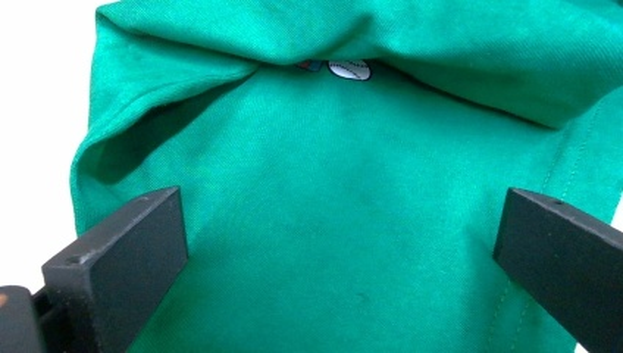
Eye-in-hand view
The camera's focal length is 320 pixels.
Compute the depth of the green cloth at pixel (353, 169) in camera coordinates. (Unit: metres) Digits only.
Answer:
0.097
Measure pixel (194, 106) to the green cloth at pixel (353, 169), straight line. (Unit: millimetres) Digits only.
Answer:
55
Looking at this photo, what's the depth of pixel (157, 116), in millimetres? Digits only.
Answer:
99
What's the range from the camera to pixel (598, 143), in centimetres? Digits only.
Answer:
10.8
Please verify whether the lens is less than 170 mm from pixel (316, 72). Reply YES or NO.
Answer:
YES
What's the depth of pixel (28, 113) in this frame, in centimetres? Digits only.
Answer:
12.1
